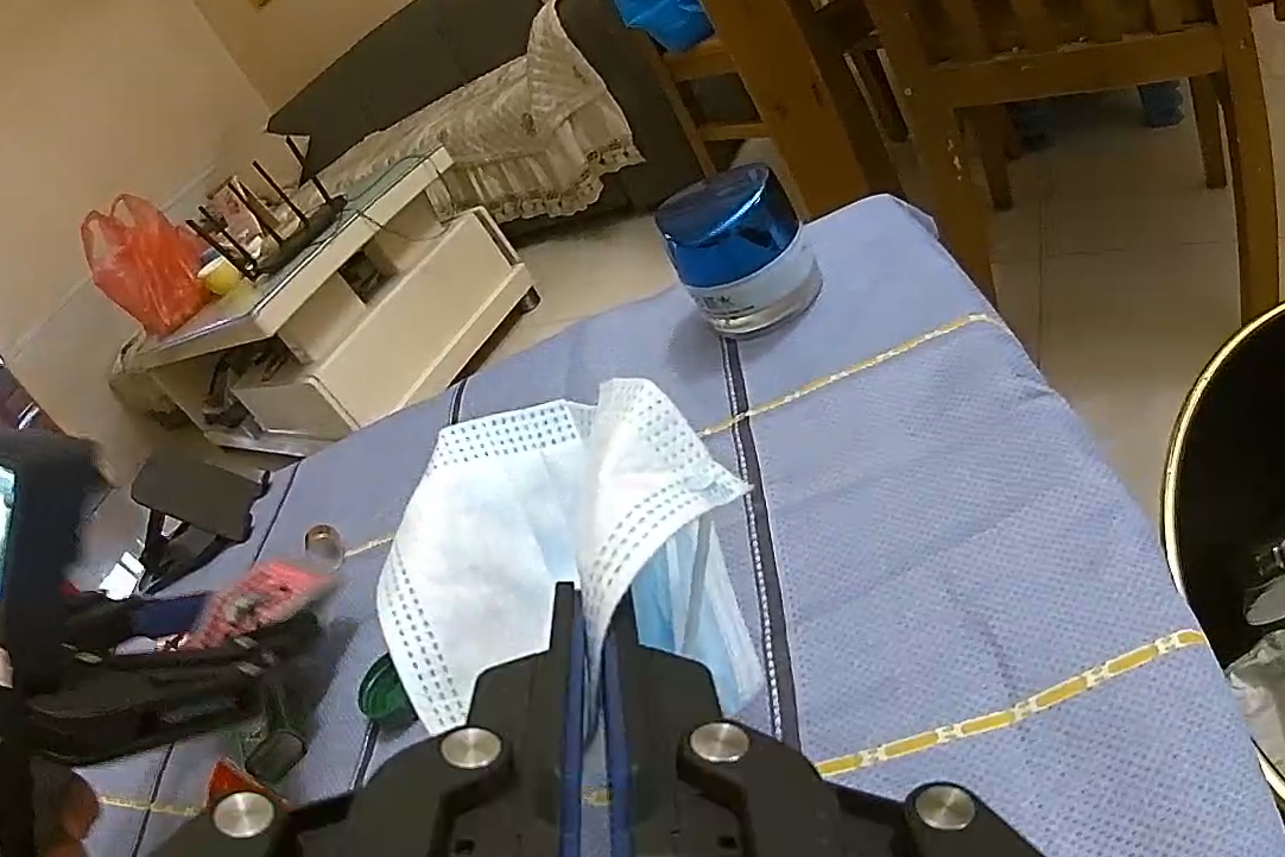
Q: the blue-capped jar at (741, 257) how wide
(in centimetres) Format: JSON
A: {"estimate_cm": 6.0}
Q: What is the true 3D distance from the blue cloth at (932, 552) to the blue-capped jar at (741, 257)? (in centimetres) Format: JSON
A: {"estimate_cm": 15.7}
